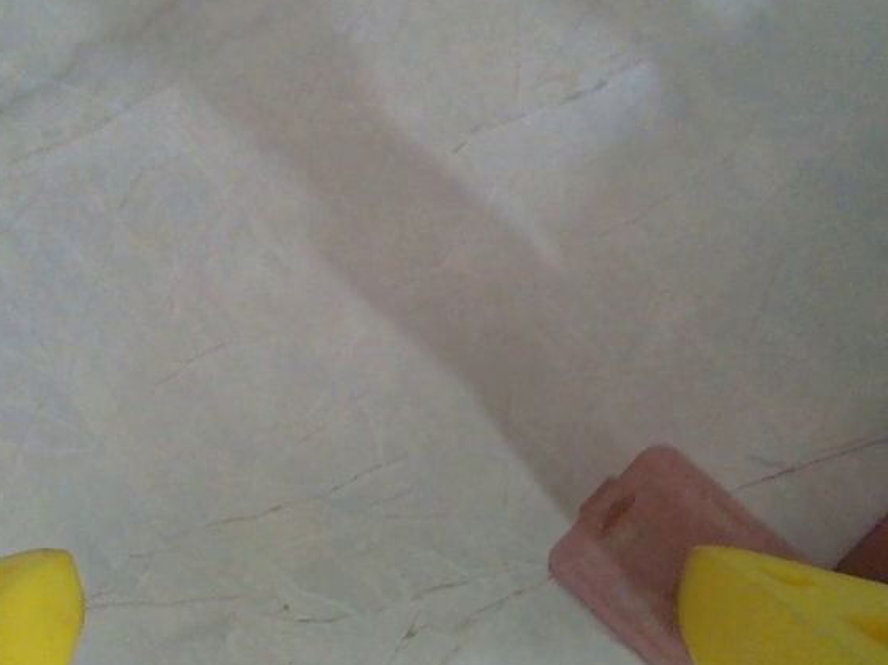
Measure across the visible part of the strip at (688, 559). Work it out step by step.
Physical span ≈ 3.3 cm
Opposite edges: (622, 640), (737, 499)
Apparent span = √((737 − 622)² + (640 − 499)²) = 182 px
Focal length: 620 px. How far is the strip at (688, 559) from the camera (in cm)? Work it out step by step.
Depth = focal length × physical span / apparent span = 620 × 3.3 / 182 = 11.2 cm
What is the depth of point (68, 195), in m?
0.134
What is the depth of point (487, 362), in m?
0.120
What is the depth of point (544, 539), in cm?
11.7
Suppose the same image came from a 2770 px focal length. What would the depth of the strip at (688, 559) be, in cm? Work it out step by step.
Depth = focal length × physical span / apparent span = 2770 × 3.3 / 182 = 50.2 cm
